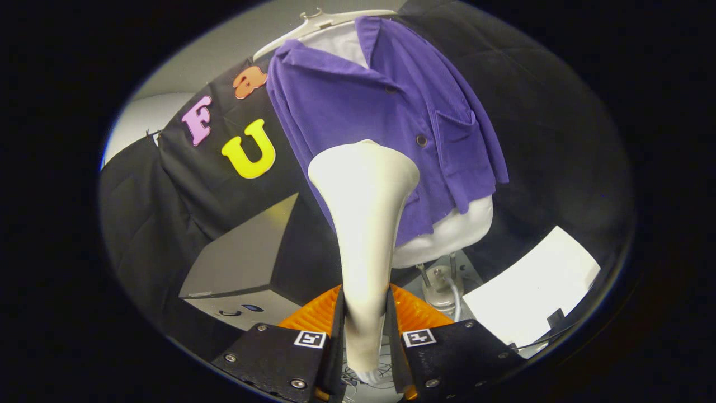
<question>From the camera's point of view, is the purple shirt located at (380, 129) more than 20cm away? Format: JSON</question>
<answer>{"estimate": true}</answer>
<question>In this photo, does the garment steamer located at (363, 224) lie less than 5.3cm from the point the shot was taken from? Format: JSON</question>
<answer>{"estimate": false}</answer>
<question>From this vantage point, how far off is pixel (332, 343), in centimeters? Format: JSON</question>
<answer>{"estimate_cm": 6.5}</answer>
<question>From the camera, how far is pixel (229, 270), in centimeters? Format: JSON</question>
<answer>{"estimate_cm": 26.9}</answer>
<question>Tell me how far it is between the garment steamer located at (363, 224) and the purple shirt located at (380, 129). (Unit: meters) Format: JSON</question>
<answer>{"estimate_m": 0.251}</answer>
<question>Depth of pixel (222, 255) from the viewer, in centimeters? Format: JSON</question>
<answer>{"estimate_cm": 33.9}</answer>
